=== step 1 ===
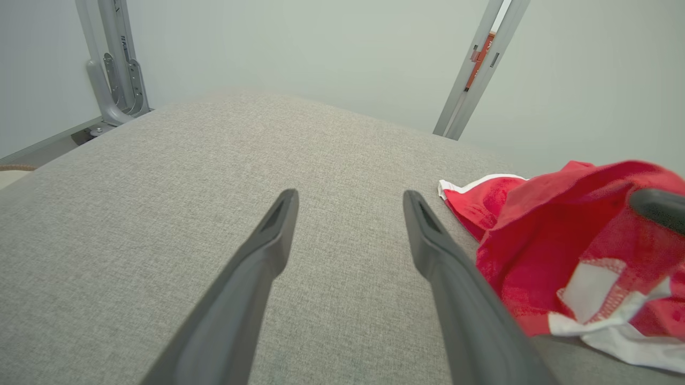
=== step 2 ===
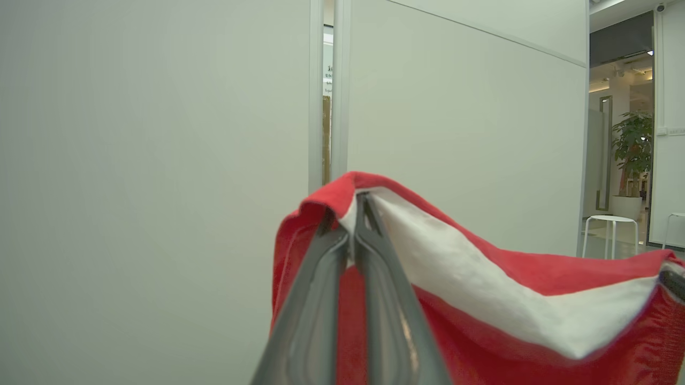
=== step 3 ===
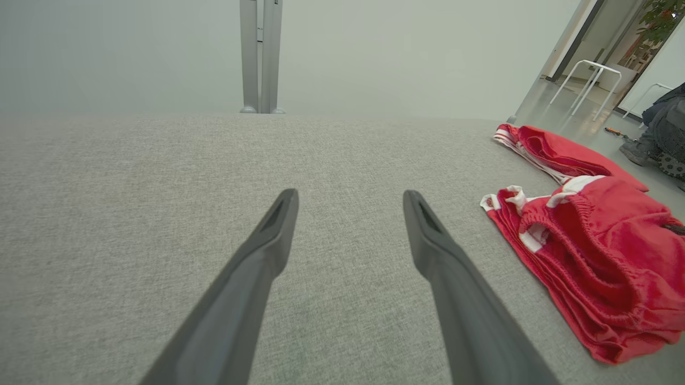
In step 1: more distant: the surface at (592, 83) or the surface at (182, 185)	surface at (592, 83)
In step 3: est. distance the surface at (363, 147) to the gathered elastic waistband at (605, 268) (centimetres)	23.8
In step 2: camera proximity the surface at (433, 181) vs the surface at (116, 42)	surface at (116, 42)
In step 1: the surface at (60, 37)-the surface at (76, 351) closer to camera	surface at (76, 351)
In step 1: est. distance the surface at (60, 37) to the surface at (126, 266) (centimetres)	85.7
